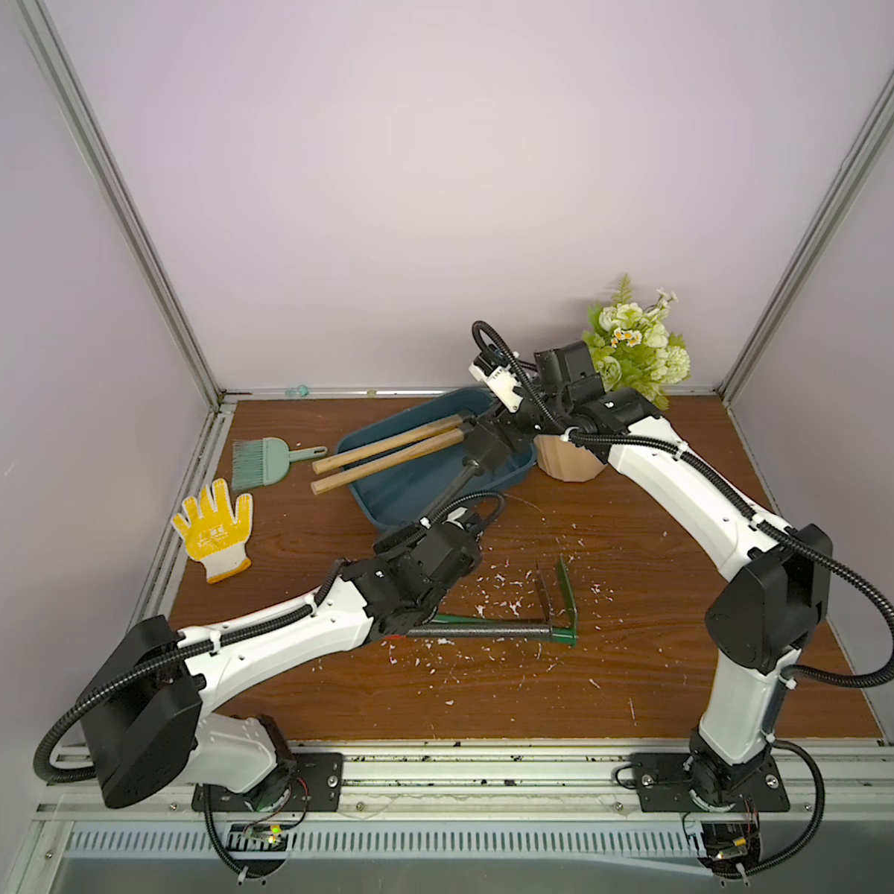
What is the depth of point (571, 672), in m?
0.85
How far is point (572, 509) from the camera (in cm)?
105.0
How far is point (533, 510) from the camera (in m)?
1.04
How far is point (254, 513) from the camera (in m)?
1.04
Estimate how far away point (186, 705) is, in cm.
41.0
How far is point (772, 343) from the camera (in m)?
1.11
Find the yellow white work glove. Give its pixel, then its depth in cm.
(217, 537), 100.4 cm
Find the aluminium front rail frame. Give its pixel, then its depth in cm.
(386, 785), 76.5 cm
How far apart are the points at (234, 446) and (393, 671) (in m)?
0.58
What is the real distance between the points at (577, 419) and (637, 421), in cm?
6.7
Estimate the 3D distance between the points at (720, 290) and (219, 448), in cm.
107.7
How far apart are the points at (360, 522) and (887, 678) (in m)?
0.72
